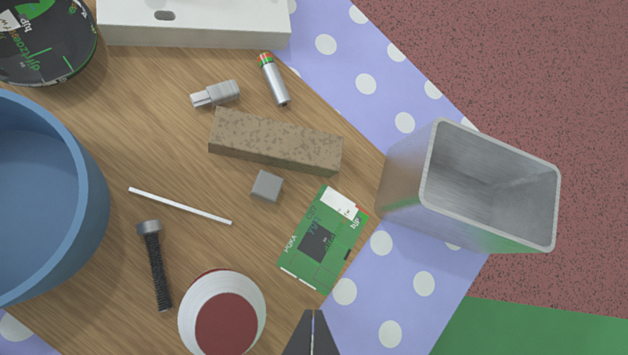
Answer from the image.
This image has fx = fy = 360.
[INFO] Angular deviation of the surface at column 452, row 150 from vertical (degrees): 0 degrees
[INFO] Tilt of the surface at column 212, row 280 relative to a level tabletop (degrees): 64 degrees
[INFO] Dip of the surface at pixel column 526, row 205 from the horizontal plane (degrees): 90 degrees
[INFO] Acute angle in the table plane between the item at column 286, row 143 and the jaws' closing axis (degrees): 8 degrees
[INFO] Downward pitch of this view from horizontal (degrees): 70 degrees
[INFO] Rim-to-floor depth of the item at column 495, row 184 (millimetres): 74mm
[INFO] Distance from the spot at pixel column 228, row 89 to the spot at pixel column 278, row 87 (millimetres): 45mm
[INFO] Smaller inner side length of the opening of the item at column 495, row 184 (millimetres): 71mm
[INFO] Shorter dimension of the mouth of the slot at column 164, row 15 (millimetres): 9mm
